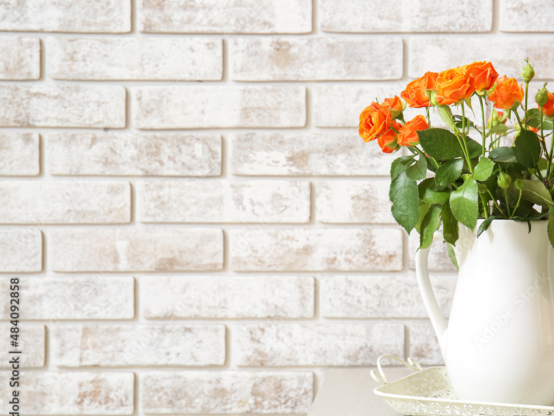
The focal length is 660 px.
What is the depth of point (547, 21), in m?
0.937
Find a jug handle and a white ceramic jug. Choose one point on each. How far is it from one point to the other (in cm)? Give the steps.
Jug handle: pixel (429, 292), depth ≈ 75.3 cm
White ceramic jug: pixel (503, 315), depth ≈ 69.2 cm
Gap across the image ≈ 7.0 cm
Depth gap = 75.3 - 69.2 = 6.1 cm
Straight-line distance = √(gap across the image² + depth gap²) = √(7.0² + 6.1²) = 9.3 cm
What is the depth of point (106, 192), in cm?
95.3
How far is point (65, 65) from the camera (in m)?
0.950
